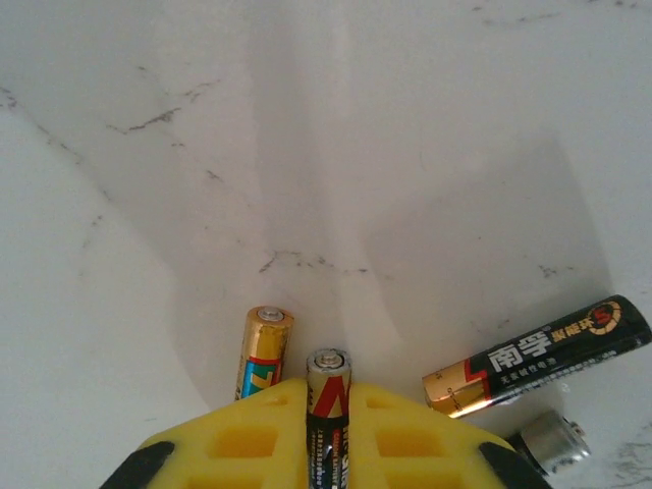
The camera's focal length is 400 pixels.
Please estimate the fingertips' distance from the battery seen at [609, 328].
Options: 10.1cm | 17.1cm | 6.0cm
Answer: 6.0cm
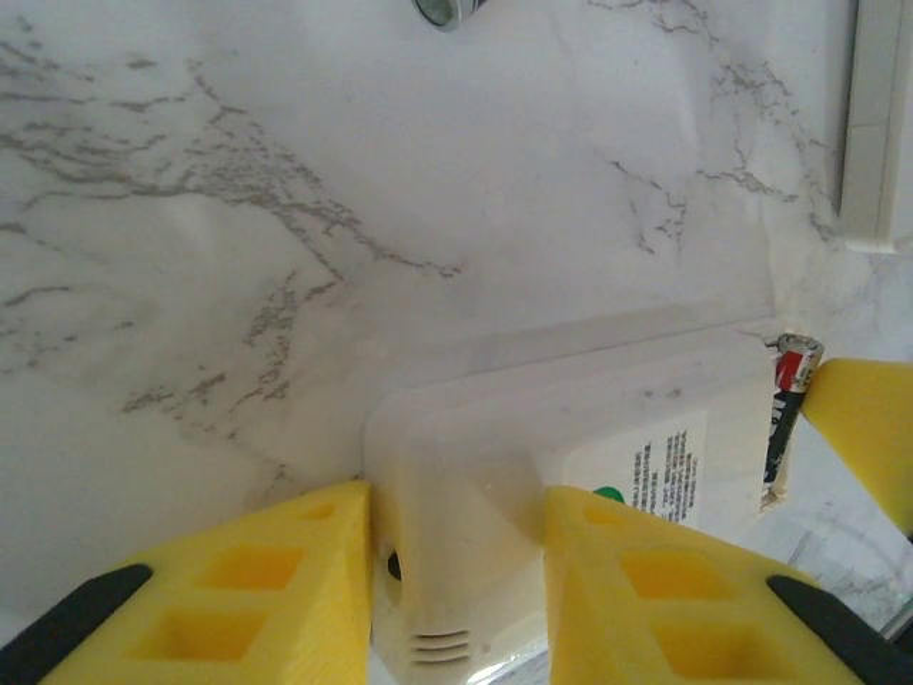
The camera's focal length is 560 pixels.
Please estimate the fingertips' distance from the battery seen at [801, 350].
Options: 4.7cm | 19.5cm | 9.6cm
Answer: 9.6cm
